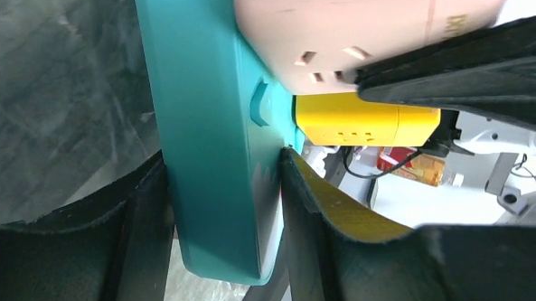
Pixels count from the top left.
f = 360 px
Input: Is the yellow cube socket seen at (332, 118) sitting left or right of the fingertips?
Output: right
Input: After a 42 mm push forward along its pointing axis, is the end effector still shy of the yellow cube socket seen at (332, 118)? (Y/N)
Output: N
